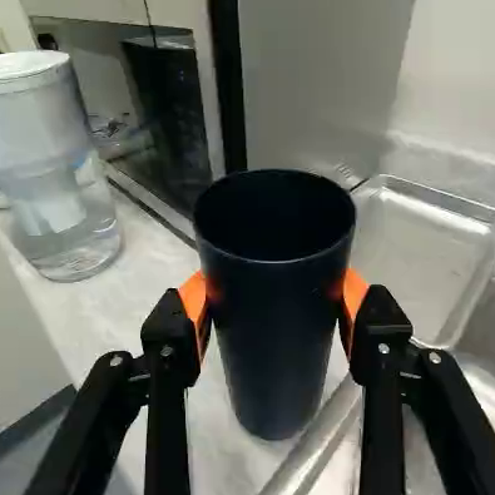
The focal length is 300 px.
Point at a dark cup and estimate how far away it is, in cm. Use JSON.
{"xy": [280, 340], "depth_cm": 13.1}
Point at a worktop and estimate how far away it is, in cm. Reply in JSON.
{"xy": [151, 250], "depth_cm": 44.7}
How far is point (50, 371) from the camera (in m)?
0.96
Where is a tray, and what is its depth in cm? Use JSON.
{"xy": [426, 250], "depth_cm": 45.5}
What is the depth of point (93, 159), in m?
0.35
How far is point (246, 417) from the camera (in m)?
0.18
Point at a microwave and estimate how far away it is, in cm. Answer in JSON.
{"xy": [313, 77], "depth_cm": 32.6}
